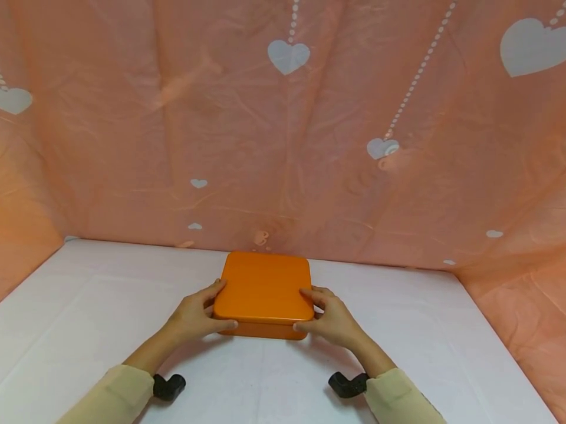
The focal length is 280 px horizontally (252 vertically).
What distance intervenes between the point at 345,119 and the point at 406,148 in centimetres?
13.2

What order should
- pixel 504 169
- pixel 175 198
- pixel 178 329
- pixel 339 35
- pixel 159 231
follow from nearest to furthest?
pixel 339 35, pixel 178 329, pixel 504 169, pixel 175 198, pixel 159 231

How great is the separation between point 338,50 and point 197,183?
352 millimetres

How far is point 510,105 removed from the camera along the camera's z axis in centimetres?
41.5

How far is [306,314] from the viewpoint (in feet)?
1.681

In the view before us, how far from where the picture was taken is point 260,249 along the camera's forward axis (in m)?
0.706

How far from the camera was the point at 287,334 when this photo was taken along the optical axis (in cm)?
52.4

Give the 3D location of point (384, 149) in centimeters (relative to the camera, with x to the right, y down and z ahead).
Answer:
(18.7, -12.8, 51.3)

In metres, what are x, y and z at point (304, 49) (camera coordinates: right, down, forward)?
(0.031, -0.253, 0.390)

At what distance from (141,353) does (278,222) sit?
364 mm

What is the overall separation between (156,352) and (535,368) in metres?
0.680

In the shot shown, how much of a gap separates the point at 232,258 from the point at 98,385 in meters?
0.319

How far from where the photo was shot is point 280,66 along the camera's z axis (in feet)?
1.319

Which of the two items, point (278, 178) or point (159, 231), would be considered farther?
point (159, 231)

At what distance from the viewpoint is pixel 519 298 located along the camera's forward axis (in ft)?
1.925

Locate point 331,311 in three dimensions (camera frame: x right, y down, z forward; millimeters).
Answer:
(83, 188, 474)

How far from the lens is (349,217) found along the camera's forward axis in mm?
635

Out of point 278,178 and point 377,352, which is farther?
point 278,178

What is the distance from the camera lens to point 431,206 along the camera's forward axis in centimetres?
57.9

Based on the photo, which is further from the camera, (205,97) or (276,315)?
(276,315)

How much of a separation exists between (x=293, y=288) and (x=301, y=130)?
0.333 metres

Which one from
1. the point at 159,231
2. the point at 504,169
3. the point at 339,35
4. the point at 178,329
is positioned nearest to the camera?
the point at 339,35

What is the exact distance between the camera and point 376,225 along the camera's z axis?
2.100ft
